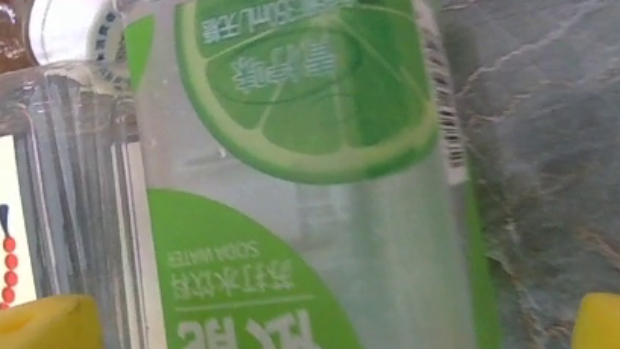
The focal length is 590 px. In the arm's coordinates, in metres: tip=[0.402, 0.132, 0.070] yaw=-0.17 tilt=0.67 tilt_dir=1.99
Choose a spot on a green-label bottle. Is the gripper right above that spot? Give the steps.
Green-label bottle: at (299, 196)
Where the gripper would land: (335, 321)
Error right in the picture ≈ -0.003 m
Error up in the picture ≈ 0.020 m
Picture right, in the arm's axes = (cos(yaw), sin(yaw)) = (cos(-0.17), sin(-0.17)) = (0.986, -0.169)
Picture up, in the arm's axes = (-sin(yaw), cos(yaw)) = (0.169, 0.986)
Move = error right × picture right + error up × picture up = -0.003 × (0.986, -0.169) + 0.020 × (0.169, 0.986) = (0.000, 0.020) m
New position = tip + move = (0.402, 0.132) + (0.000, 0.020) = (0.402, 0.152) m
Distance to move = √(0.000² + 0.020²) = 0.02000 m
Lined up (within 0.02 m)? 0.02000 ≥ 0.02, so no
